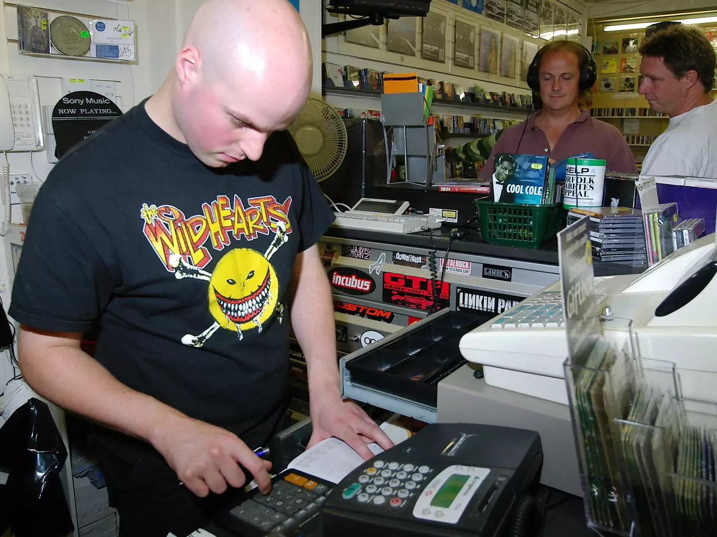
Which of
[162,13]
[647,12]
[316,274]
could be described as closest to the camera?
[316,274]

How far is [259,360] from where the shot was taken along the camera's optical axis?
3.82ft

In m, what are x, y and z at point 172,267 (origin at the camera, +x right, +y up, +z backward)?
(-0.34, 0.00, -1.00)

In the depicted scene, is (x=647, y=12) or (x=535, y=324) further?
(x=647, y=12)

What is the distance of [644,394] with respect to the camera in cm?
68

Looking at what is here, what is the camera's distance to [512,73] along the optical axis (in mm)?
5896

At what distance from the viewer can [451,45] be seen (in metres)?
4.71

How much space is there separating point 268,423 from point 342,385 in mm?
289

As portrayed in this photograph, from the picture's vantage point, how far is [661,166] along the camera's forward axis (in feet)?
7.17

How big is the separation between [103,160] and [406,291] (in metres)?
0.97

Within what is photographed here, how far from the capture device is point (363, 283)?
1.78 meters

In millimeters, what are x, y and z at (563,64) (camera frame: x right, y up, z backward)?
(911, 910, -2515)

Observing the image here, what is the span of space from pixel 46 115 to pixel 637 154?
6540 mm

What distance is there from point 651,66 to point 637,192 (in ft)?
4.30

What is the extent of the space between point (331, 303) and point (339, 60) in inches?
98.2

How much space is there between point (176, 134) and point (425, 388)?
638 millimetres

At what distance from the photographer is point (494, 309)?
1489 mm

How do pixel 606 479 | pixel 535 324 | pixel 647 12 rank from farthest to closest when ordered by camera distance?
pixel 647 12
pixel 535 324
pixel 606 479

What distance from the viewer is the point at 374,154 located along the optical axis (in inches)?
83.4

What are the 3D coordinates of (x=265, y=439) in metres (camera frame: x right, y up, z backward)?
(-0.22, -0.39, -1.29)

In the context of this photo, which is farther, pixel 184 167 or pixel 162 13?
pixel 162 13

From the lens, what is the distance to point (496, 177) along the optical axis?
1.51 m

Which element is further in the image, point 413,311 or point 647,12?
point 647,12
